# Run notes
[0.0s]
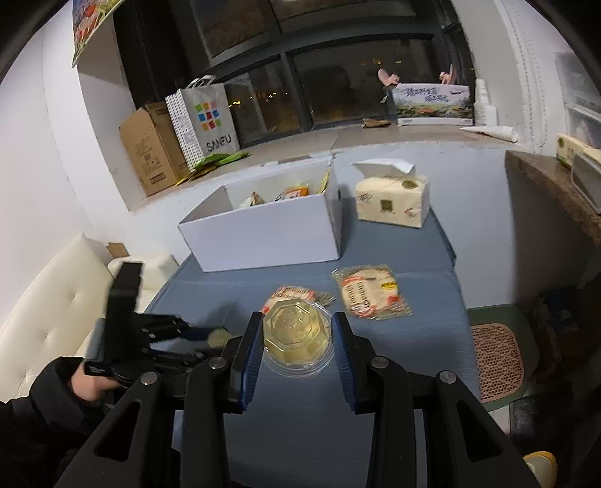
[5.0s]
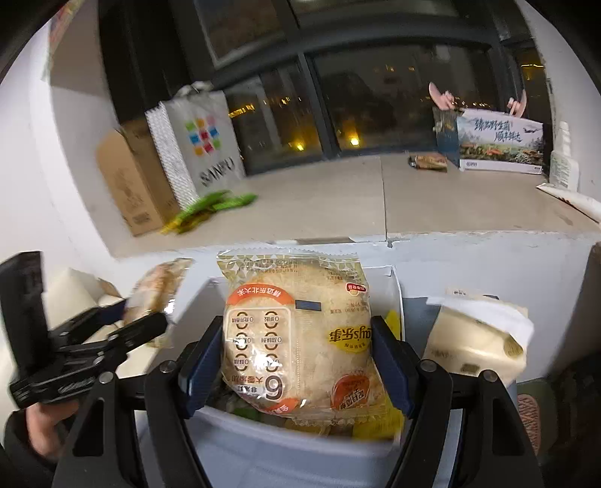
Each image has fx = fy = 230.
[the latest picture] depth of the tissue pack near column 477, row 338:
18.0 centimeters
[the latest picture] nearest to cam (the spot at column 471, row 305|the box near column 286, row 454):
the spot at column 471, row 305
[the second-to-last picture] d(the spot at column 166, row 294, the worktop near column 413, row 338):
45.9 centimeters
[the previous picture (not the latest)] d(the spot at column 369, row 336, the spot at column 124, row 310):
26.0 centimeters
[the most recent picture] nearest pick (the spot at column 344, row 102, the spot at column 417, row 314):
the spot at column 417, row 314
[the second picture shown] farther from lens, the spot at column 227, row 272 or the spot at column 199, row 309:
the spot at column 199, row 309
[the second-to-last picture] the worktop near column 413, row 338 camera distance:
22.7 centimeters
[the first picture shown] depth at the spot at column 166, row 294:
43.4 centimeters
